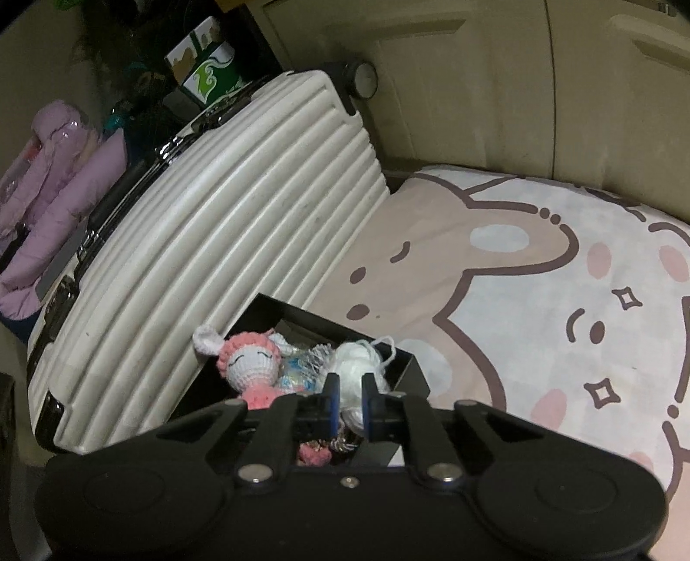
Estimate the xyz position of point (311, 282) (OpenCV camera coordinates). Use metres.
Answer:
(-0.038, 0.002, 0.371)

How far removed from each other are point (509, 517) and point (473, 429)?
0.107ft

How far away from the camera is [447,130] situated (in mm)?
376

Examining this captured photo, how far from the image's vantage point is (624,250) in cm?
24.6

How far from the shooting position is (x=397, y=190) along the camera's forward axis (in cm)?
44.7

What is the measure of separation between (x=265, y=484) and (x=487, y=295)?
0.278 metres

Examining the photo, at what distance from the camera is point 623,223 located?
26.1 centimetres

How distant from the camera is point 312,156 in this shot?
32.0cm

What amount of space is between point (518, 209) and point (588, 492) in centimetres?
35.0

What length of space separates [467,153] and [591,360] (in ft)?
0.986

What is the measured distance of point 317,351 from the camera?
0.266m

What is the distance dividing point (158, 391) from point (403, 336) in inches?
9.10

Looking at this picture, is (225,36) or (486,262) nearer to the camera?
(486,262)

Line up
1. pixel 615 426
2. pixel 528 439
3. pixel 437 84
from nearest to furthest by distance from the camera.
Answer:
1. pixel 528 439
2. pixel 615 426
3. pixel 437 84

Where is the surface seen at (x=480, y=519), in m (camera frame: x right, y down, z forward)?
(0.022, 0.039, 0.040)

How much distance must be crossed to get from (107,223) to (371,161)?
32.1cm

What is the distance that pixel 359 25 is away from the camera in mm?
302

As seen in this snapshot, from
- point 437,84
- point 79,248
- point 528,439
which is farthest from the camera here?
point 437,84

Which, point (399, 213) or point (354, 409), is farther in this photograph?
point (399, 213)

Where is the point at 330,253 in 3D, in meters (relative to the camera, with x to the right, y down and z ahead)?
(-0.017, -0.031, 0.384)

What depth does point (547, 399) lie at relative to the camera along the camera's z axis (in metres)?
0.206

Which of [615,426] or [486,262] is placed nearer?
[615,426]

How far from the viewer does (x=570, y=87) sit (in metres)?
0.231
